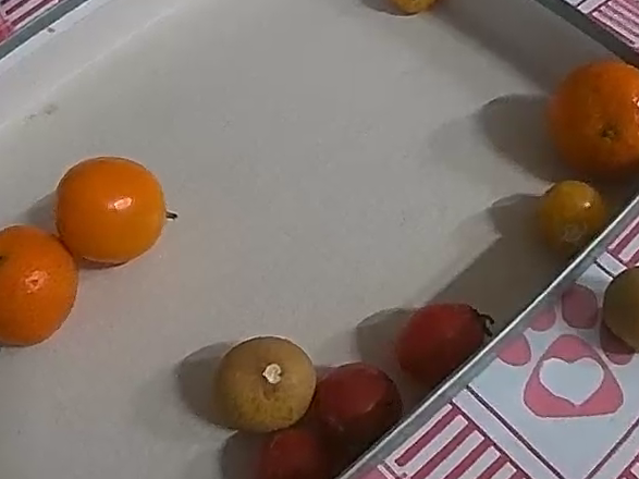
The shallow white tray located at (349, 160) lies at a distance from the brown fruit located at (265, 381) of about 9.5 centimetres.
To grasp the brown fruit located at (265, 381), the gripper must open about 2.6 centimetres.
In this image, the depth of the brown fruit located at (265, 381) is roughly 17.1 centimetres.
